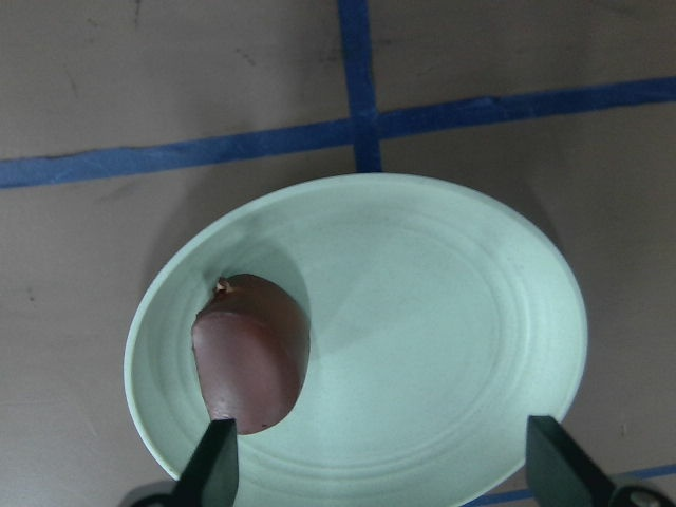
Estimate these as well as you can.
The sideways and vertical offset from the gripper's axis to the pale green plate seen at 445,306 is 3.5 centimeters right and 2.8 centimeters up.
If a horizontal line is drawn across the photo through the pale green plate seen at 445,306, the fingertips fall below it.
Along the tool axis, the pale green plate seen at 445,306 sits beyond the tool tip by 6.4 centimeters.
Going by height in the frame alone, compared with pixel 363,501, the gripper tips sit higher.
